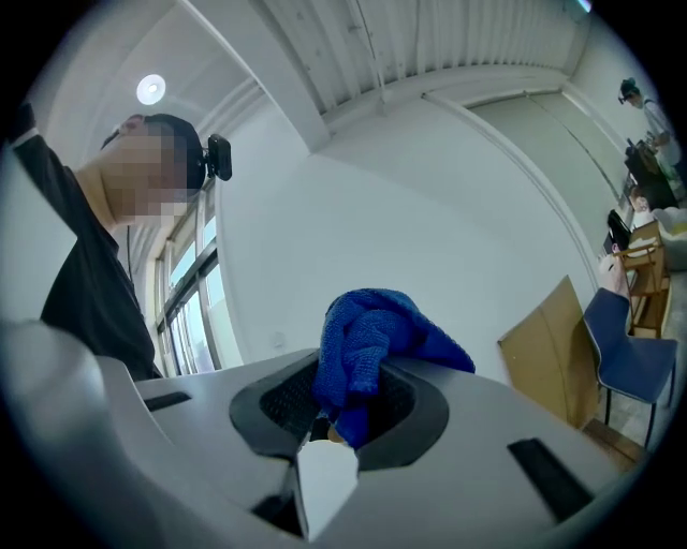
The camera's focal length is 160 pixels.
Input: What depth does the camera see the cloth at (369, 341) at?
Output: 84 mm
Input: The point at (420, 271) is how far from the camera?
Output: 729 mm
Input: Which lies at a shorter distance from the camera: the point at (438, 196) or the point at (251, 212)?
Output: the point at (438, 196)
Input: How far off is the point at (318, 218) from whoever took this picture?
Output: 952 mm
